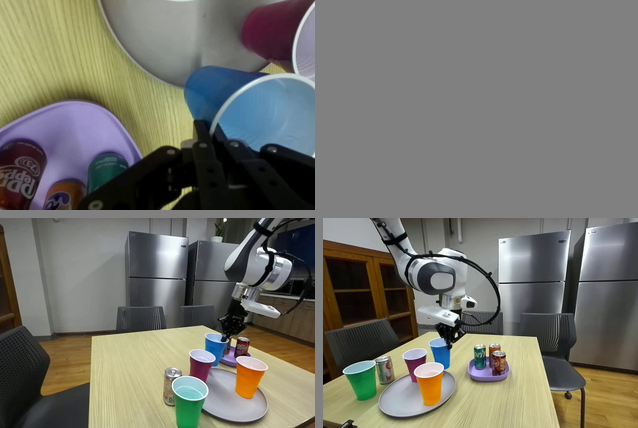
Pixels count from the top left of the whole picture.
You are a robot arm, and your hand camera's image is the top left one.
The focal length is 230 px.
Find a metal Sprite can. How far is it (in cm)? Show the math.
Pixel: (105, 170)
Edges: (88, 178), (121, 156)
Apparent size = sqrt((121 - 88)^2 + (178 - 156)^2) = 40 px
Actual size: about 5.1 cm
Distance from the camera = focal length * actual size / apparent size = 230 * 5.1 / 40 = 29.3 cm
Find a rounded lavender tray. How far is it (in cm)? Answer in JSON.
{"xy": [83, 123], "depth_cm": 29.4}
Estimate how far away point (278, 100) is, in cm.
19.4
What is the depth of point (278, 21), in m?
0.22
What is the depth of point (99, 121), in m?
0.30
